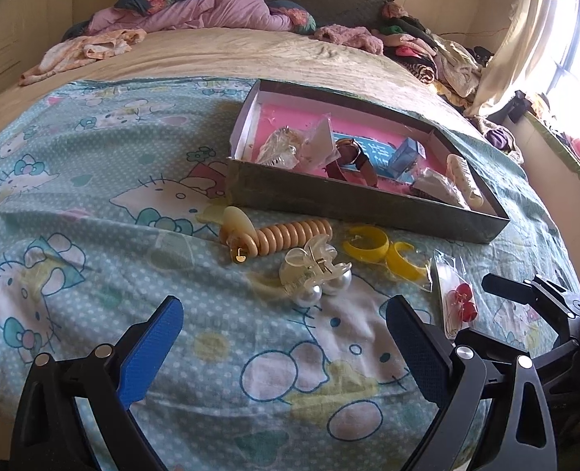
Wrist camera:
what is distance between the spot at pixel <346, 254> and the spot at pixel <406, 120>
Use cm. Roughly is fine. 30cm.
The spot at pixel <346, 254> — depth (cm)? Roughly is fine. 18cm.
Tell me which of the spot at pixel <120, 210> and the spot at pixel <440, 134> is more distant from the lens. The spot at pixel <440, 134>.
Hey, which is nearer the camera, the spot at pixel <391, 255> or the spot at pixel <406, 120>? The spot at pixel <391, 255>.
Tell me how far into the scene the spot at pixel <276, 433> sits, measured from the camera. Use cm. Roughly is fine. 10cm.
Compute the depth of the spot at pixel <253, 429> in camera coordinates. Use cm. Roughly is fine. 10cm.
